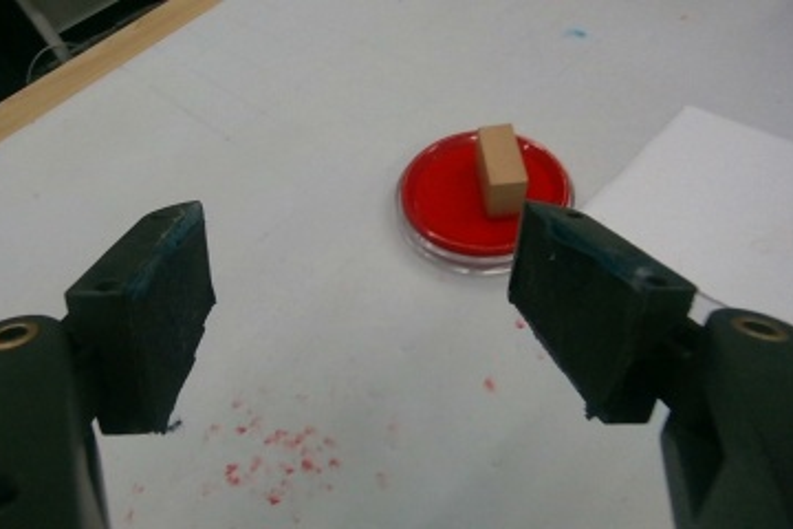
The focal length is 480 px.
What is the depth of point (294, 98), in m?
0.309
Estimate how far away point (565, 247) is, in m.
0.090
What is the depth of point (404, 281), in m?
0.217
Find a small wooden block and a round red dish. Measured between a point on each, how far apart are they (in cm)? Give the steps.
Small wooden block: at (501, 166), depth ≈ 19.6 cm
Round red dish: at (465, 236), depth ≈ 20.7 cm
Difference across the image ≈ 3.1 cm
Depth difference = 20.7 - 19.6 = 1.1 cm
Distance = √(difference across the image² + depth difference²) = √(3.1² + 1.1²) = 3.3 cm
